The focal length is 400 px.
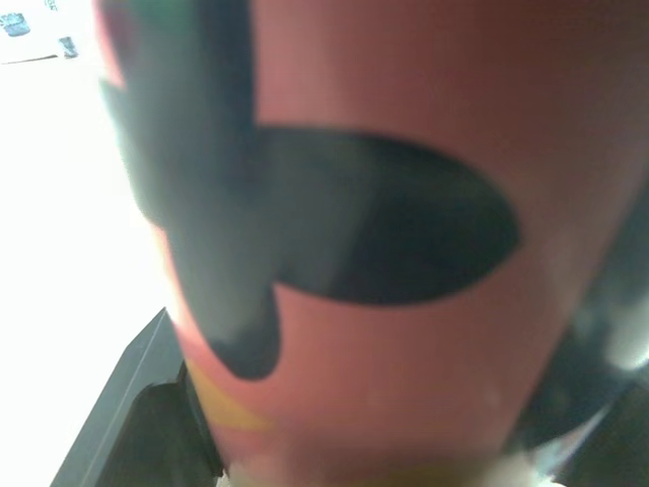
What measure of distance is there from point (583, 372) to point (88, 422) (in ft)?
0.227

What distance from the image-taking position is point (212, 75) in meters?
0.036

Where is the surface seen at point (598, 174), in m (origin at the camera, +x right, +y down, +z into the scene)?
(0.026, -0.006, 0.037)

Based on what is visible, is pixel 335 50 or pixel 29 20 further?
pixel 29 20

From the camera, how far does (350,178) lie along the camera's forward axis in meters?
0.038

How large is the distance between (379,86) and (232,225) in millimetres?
21

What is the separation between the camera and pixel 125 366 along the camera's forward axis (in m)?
0.062

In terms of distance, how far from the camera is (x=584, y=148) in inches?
1.40

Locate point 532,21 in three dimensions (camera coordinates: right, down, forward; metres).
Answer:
(0.016, -0.016, 0.030)

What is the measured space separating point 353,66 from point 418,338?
1.19 inches

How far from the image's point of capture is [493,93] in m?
0.033

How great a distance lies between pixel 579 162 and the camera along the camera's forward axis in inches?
1.42

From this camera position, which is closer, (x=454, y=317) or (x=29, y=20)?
(x=454, y=317)

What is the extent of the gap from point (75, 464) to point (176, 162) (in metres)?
0.043

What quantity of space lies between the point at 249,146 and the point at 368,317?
23mm

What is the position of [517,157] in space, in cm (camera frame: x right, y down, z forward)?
(1.7, -0.7, 3.5)

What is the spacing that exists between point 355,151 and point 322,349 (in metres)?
0.026

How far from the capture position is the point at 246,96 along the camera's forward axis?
1.43 inches

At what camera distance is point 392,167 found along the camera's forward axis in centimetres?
3.6

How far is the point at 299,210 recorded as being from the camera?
0.041 meters

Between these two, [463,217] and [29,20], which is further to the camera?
[29,20]
